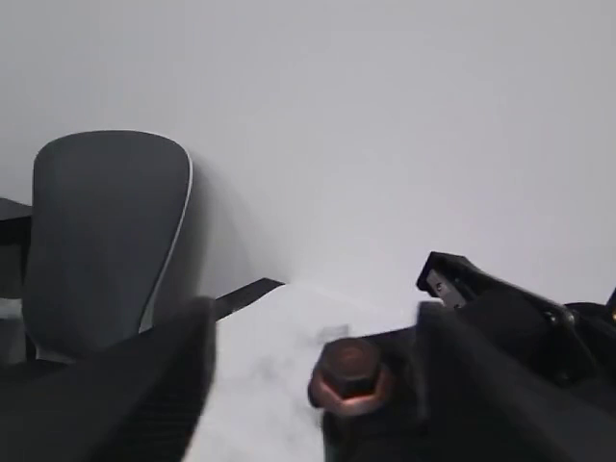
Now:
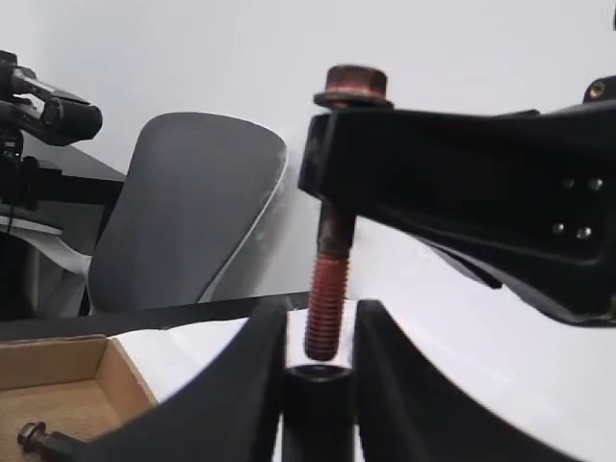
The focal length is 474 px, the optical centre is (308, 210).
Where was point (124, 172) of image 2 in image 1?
[29, 204]
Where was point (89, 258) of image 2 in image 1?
[18, 301]
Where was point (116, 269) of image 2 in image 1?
[51, 307]
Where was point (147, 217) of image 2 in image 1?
[67, 248]
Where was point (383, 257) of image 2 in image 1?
[304, 235]
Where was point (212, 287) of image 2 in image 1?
[151, 303]
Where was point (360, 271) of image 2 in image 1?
[287, 253]
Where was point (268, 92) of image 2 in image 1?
[156, 98]
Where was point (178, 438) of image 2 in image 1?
on the gripper
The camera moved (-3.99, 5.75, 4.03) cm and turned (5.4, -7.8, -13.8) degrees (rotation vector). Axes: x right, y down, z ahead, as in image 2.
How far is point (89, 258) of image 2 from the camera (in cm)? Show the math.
In image 1: (18, 301)
Lens distortion: small
Corrected for the turn = (18, 301) rotated by (-5.4, 7.8, 13.8) degrees = (79, 279)
Disparity in y = 279 - 258 = 21 px
Pixels from centre = 279 - 210 = 69 px
Depth = (focal length * move down - pixels from centre * move ahead) / disparity = (474 * 5.75 - 69 * 4.03) / 21 = (2725.5 - 278.07) / 21 = 2447.43 / 21 = 116.5 cm
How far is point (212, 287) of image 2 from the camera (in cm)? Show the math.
In image 1: (151, 303)
Lens distortion: small
Corrected for the turn = (151, 303) rotated by (-5.4, 7.8, 13.8) degrees = (195, 313)
Disparity in y = 313 - 287 = 26 px
Pixels from centre = 313 - 210 = 103 px
Depth = (focal length * move down - pixels from centre * move ahead) / disparity = (474 * 5.75 - 103 * 4.03) / 26 = (2725.5 - 415.09) / 26 = 2310.41 / 26 = 88.9 cm
